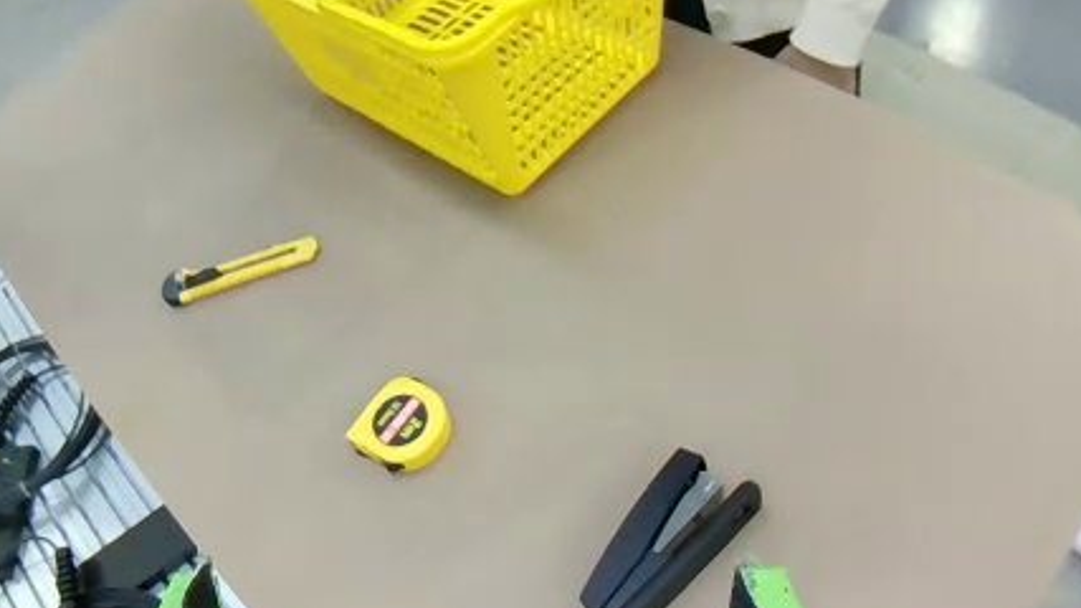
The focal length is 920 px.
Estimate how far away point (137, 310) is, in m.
0.77
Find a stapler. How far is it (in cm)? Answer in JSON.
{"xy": [682, 520], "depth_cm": 51.2}
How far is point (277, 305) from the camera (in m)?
0.73
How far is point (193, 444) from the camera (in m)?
0.67
